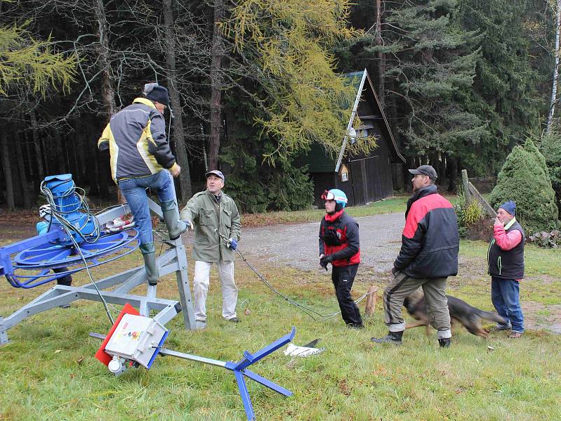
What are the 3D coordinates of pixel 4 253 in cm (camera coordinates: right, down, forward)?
(-242, 38, 419)

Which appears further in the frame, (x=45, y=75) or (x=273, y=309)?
(x=45, y=75)

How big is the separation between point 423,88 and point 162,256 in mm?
27924

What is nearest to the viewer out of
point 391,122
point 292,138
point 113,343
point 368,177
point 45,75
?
point 113,343

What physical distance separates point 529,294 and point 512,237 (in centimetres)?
297

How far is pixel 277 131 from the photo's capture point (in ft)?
57.2

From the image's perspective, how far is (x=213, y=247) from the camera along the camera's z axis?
6167 mm

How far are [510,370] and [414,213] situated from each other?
1797 mm

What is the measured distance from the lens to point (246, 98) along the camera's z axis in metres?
20.2

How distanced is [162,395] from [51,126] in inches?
696

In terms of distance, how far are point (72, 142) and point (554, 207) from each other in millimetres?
26901

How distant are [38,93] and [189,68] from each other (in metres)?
5.93

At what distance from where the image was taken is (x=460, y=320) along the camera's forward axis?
6.05m

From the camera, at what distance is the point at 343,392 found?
3.98 m

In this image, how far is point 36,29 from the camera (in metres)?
18.6

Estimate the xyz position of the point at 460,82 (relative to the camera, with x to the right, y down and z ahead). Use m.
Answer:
(11.29, -8.03, 30.02)

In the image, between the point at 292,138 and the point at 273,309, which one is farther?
the point at 292,138

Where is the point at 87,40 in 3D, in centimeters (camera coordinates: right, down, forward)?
(-837, -737, 2071)

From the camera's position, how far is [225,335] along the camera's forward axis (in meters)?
5.49

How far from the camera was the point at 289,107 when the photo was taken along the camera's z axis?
18.2m

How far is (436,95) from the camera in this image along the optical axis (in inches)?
1223

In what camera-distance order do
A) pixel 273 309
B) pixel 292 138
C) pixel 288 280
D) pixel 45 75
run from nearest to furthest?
pixel 273 309 < pixel 288 280 < pixel 45 75 < pixel 292 138

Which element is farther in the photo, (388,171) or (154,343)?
(388,171)
